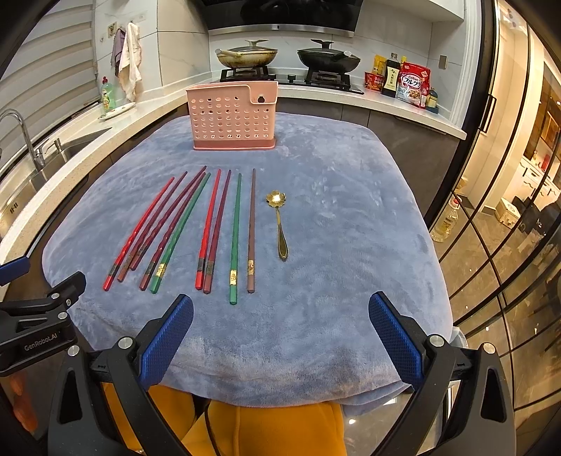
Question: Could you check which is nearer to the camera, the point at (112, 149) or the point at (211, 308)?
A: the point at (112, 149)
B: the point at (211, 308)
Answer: B

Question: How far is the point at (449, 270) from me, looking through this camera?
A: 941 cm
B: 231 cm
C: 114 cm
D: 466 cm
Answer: C

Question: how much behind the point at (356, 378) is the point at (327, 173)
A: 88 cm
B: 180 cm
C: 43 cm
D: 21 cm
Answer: D

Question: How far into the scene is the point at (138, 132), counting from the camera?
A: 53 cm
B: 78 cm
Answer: A

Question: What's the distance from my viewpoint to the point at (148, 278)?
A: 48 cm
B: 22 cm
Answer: B

